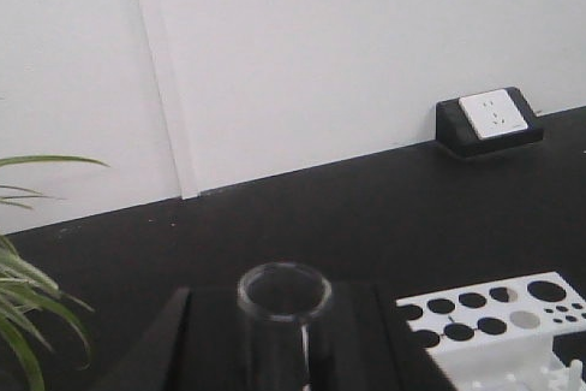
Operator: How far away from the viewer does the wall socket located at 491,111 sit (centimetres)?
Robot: 98.6 centimetres.
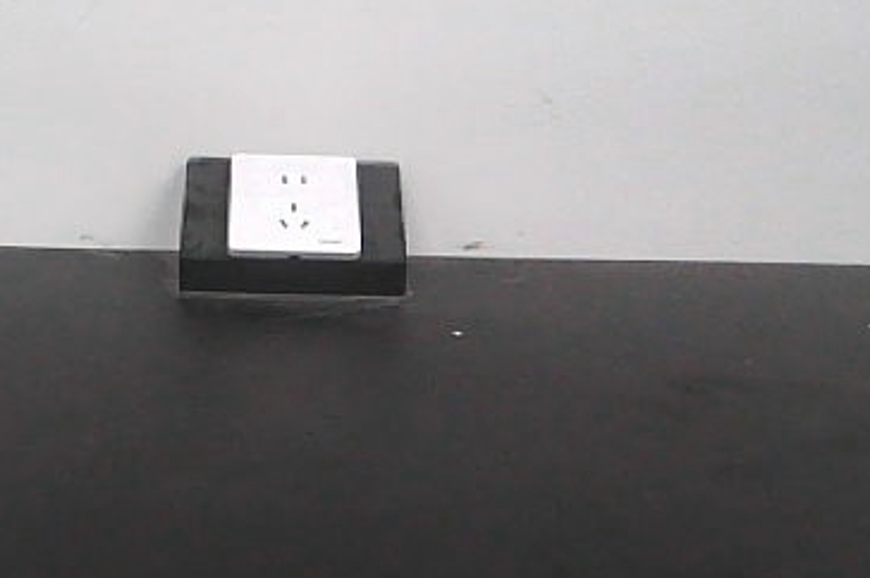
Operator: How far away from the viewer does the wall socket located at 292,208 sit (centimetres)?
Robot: 77.1 centimetres.
